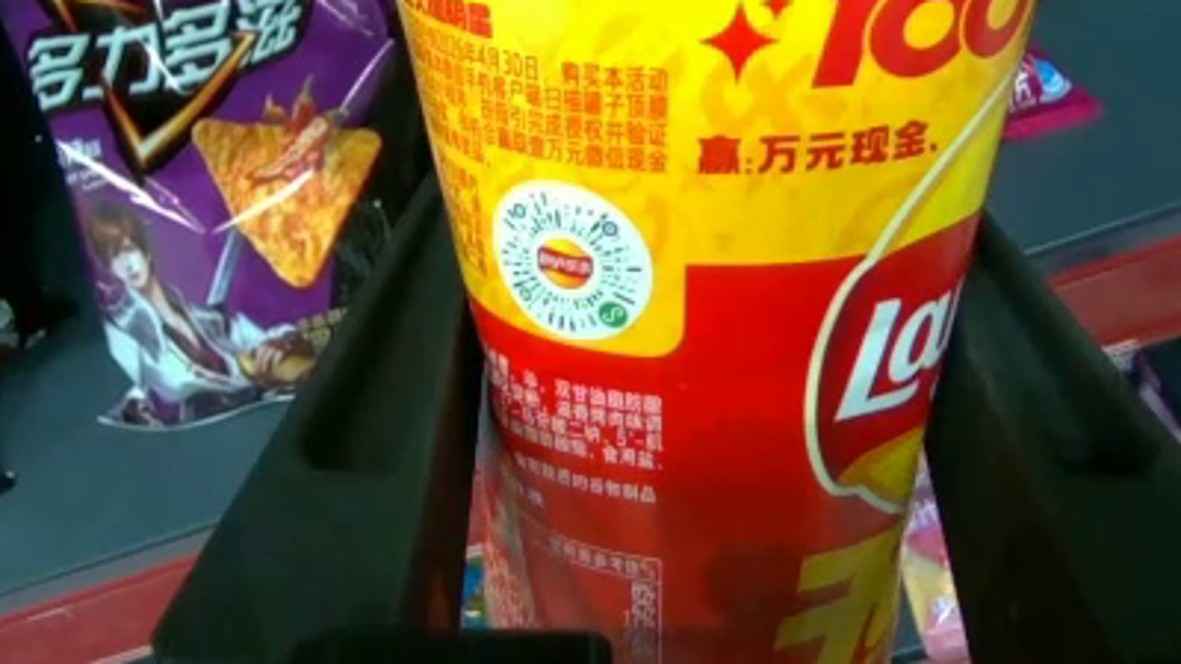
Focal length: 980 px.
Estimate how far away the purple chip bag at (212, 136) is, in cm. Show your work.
Physical size ≈ 13.0 cm
Opposite edges: (66, 175), (374, 93)
Apparent size = √((374 − 66)² + (175 − 93)²) = 319 px
Depth = focal length × physical size ÷ apparent size = 980 × 13.0 ÷ 319 = 39.9 cm
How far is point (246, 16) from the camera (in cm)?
39.4
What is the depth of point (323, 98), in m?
0.384
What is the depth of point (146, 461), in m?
0.443
